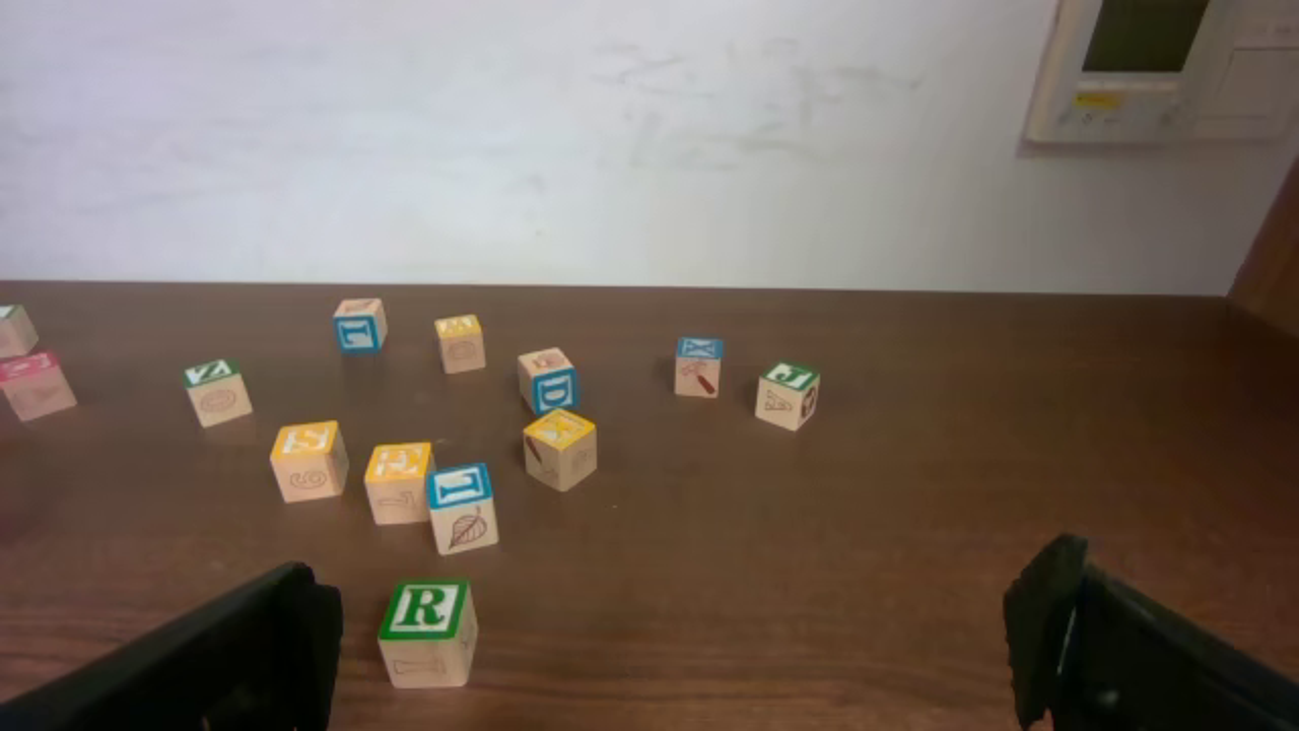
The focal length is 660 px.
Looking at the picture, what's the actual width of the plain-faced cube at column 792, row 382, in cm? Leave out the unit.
3.9
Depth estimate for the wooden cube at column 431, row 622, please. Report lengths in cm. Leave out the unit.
25.9
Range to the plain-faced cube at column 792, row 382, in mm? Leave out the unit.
420
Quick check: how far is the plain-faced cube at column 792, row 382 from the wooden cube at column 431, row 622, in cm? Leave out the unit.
25.7
